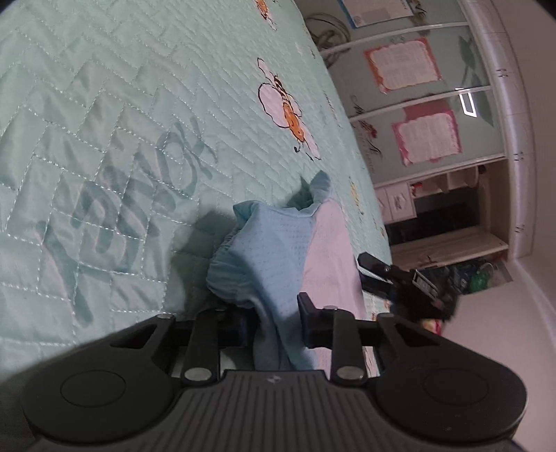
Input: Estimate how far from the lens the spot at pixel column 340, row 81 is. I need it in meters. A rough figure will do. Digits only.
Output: 1.9
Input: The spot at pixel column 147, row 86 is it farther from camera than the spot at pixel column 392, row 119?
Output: no
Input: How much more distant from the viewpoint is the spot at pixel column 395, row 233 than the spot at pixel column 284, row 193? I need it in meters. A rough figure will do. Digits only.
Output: 3.7
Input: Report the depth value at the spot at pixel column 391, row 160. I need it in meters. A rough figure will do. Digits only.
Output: 2.1
